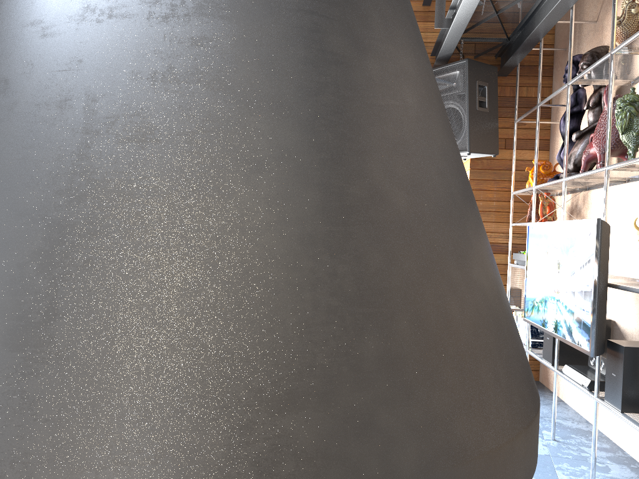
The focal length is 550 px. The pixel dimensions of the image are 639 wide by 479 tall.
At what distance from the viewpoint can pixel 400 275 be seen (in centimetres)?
64

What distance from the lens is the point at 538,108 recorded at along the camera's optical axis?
151 inches

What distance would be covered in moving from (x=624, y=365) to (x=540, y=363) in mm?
2291

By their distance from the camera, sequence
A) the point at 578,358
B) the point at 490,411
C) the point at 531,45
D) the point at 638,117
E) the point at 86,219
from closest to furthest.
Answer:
the point at 86,219 → the point at 490,411 → the point at 638,117 → the point at 578,358 → the point at 531,45

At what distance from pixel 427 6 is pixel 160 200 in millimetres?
4719

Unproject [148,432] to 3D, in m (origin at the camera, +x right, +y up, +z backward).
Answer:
(-0.15, -0.17, -0.50)

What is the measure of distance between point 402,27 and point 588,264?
2.16 m

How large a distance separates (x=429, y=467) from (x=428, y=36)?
467 centimetres

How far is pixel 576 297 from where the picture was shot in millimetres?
2744

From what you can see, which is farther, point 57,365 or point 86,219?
point 86,219

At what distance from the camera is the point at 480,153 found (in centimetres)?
416

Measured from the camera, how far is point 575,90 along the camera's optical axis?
3.68 metres

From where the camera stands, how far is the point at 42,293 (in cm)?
54

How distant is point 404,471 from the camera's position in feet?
1.83

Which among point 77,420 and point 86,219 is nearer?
point 77,420

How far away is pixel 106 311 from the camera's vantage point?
53 cm

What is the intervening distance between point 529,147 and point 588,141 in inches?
52.6

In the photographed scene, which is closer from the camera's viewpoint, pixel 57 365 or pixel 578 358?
pixel 57 365

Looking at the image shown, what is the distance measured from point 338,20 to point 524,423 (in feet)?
1.90

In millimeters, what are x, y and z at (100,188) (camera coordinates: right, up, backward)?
(-227, 52, -572)

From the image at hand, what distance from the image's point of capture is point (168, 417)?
1.65 feet

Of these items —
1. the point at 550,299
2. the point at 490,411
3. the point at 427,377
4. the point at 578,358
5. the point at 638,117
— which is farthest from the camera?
the point at 578,358

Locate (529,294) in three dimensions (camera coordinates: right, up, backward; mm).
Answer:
(1328, -356, -3500)
